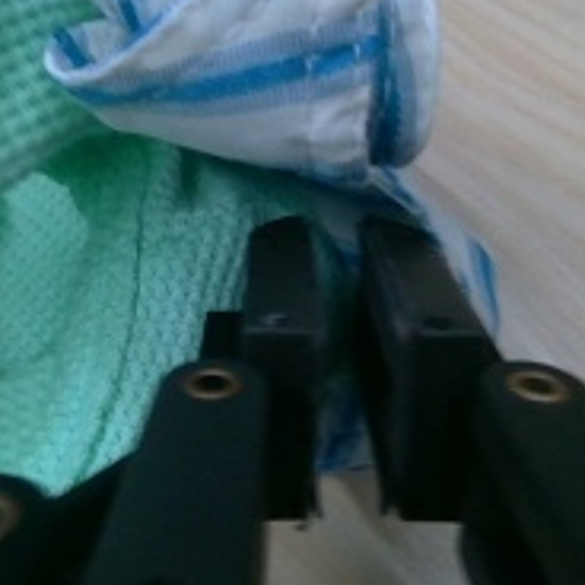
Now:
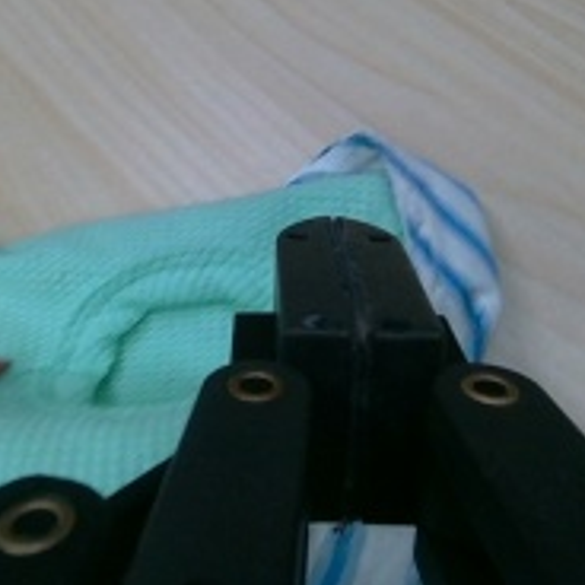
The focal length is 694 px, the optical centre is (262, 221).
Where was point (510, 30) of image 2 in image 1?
out of view
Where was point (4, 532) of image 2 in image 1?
on the gripper
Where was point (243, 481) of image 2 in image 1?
on the gripper
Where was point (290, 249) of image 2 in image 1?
on the gripper
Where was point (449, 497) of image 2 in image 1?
on the gripper
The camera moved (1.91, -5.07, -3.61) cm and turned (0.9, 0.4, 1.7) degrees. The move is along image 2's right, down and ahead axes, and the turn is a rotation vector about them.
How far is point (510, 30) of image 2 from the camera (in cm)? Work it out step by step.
In image 1: out of view, so can't triangulate
Estimated depth ≈ 21.9 cm
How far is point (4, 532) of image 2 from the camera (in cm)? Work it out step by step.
In image 1: it moves with the camera, so can't triangulate
Estimated depth ≈ 5.4 cm
